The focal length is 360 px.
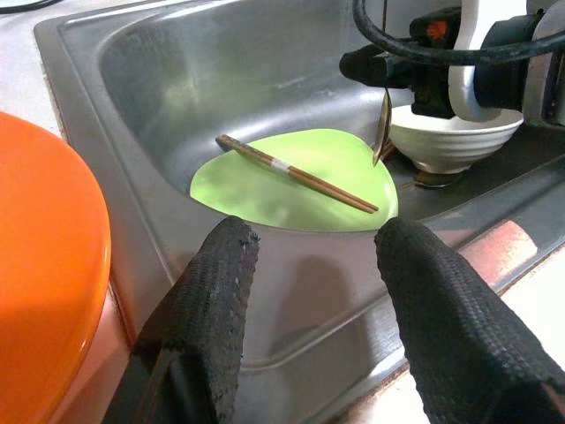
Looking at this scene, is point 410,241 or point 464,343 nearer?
point 464,343

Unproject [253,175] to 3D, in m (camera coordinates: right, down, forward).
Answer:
(-0.038, -0.047, 0.410)

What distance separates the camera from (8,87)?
0.827 ft

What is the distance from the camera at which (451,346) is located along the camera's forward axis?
2.53 inches

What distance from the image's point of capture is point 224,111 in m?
0.449

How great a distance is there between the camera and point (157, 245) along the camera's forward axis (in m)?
0.135

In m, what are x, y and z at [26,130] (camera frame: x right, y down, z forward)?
(-0.135, -0.045, 0.182)

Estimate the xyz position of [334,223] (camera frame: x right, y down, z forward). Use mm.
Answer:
(47, 8, 361)

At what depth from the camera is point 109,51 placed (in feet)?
0.993

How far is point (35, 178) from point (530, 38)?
0.745ft

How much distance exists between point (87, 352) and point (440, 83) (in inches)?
8.33

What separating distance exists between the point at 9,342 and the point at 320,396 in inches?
3.90

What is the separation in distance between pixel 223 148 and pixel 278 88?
117mm

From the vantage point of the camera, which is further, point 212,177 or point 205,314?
point 212,177

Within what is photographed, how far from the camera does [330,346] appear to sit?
105 millimetres

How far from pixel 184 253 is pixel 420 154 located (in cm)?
33.9

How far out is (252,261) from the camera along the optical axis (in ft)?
0.330

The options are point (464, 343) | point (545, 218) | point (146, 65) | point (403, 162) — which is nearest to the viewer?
point (464, 343)

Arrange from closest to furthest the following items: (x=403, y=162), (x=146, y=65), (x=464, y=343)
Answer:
(x=464, y=343) → (x=146, y=65) → (x=403, y=162)

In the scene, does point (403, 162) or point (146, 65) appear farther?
point (403, 162)

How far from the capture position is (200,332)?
6.2cm

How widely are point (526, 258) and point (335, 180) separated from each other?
281mm

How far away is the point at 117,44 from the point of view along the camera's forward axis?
31.5 centimetres
